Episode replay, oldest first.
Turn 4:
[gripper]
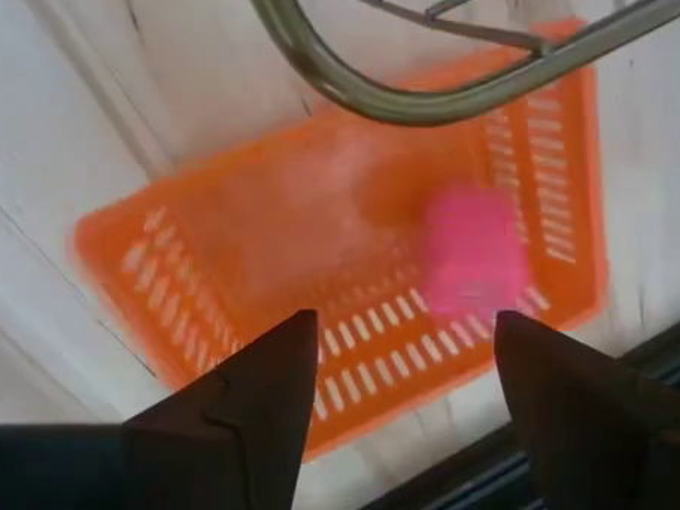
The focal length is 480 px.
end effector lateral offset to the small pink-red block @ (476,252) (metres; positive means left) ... -0.04
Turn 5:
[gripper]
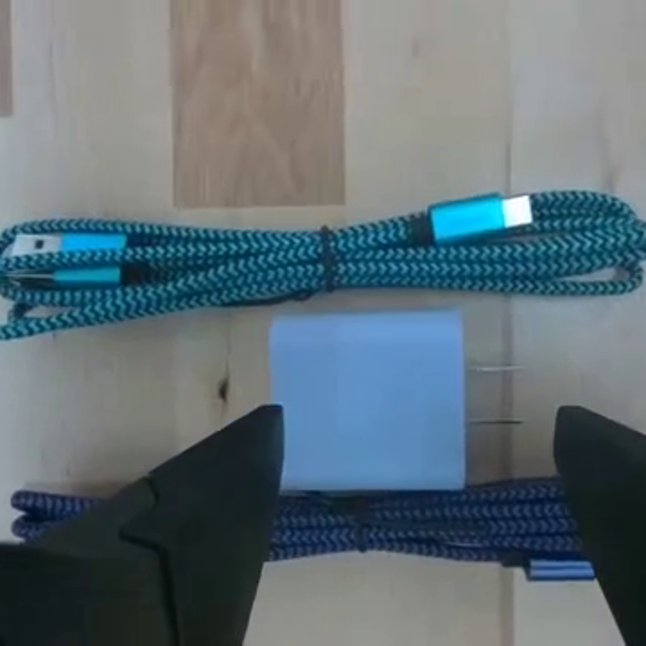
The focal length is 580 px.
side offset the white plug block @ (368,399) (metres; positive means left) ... 0.01
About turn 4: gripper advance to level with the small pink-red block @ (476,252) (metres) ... 0.08
